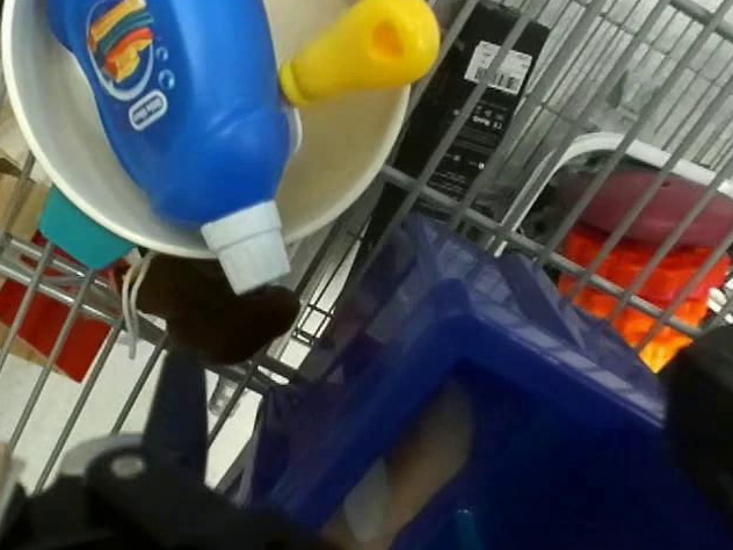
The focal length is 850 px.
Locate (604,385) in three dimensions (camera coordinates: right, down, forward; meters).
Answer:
(0.069, 0.032, 0.256)

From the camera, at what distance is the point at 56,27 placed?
264 millimetres

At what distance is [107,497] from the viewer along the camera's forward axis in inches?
4.47

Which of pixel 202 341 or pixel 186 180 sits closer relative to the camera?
pixel 186 180

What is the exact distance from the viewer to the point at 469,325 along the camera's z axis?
247mm

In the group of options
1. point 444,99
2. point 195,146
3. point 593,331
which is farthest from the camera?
point 444,99

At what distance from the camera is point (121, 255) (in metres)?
0.295

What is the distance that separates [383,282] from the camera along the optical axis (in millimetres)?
316

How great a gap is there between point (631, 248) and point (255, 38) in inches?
23.01

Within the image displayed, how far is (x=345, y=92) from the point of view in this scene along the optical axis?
0.859 ft

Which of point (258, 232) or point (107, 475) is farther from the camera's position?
point (258, 232)

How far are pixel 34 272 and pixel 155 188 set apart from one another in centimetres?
12.0

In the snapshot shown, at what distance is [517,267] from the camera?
1.088 feet

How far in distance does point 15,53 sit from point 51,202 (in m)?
0.050

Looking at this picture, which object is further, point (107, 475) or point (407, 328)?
point (407, 328)

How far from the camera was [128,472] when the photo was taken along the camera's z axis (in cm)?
11.8

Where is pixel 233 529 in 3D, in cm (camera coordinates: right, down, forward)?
(-1.6, 3.0, 10.0)

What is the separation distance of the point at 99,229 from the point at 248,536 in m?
0.206

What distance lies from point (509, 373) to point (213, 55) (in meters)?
0.125

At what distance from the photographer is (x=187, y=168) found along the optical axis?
9.88 inches

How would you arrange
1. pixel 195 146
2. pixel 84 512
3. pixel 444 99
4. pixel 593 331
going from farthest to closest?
pixel 444 99 > pixel 593 331 > pixel 195 146 > pixel 84 512

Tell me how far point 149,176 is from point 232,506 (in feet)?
0.565

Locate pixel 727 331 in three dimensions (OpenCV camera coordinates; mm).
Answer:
(147, 23, 365)
